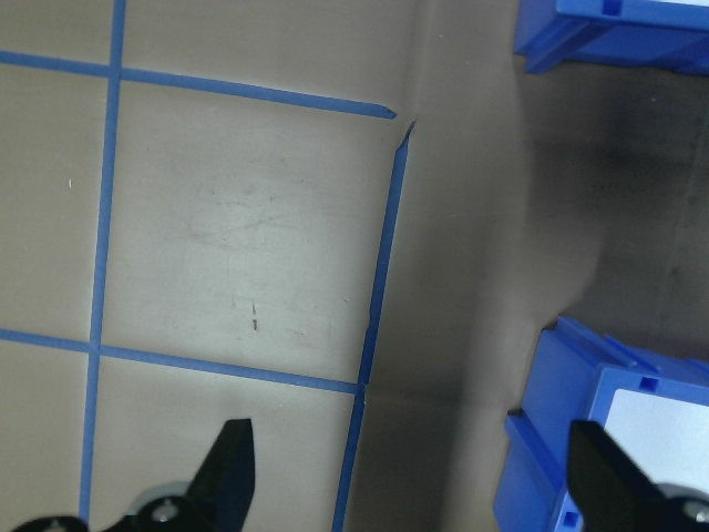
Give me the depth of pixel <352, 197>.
roughly 42.8 centimeters

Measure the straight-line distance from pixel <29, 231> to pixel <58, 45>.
roughly 15.6 centimeters

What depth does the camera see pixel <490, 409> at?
roughly 45.5 centimeters

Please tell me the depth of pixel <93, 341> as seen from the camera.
roughly 45.5 centimeters

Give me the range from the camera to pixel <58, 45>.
roughly 41.5 centimeters

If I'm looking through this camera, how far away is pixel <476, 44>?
roughly 40.6 centimeters

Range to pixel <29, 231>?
roughly 44.0 centimeters

